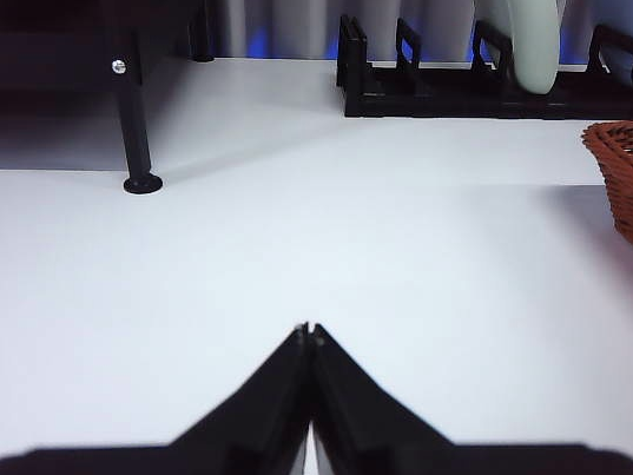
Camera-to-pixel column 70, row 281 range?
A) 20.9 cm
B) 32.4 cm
B
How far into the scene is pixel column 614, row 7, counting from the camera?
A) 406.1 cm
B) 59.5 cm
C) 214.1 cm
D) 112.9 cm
B
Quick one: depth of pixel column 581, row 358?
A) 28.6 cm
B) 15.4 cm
A
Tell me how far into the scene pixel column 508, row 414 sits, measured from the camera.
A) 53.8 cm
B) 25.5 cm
B
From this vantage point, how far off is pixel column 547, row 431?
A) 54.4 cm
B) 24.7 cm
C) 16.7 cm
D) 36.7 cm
B
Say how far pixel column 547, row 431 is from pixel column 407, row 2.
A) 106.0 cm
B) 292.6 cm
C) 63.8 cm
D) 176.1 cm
C
